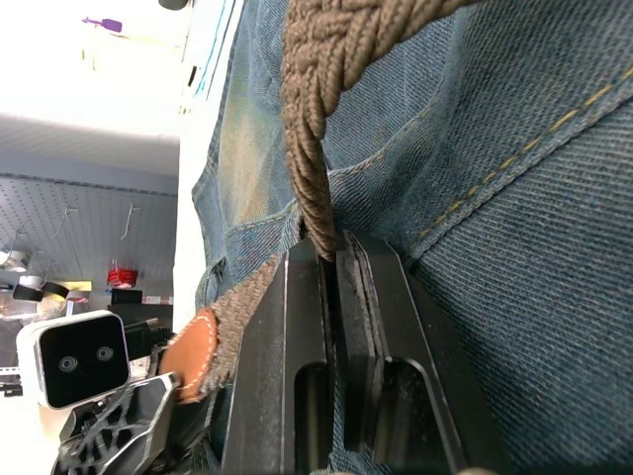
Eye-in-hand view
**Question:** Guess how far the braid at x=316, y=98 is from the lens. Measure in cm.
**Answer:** ~6.7 cm

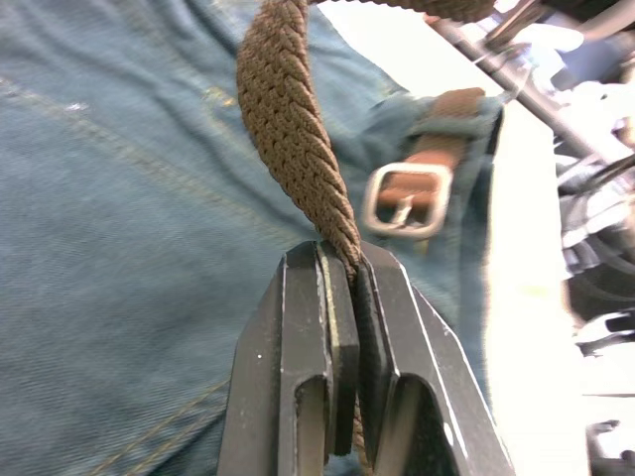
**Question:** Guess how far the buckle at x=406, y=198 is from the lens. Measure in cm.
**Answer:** ~22.1 cm

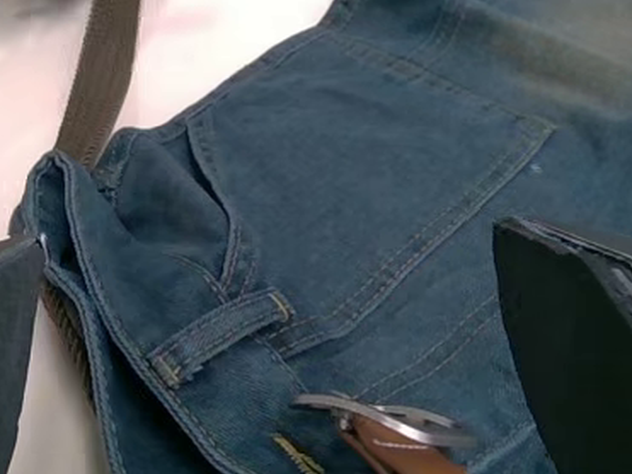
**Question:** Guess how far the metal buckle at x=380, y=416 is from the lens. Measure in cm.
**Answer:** ~18.2 cm

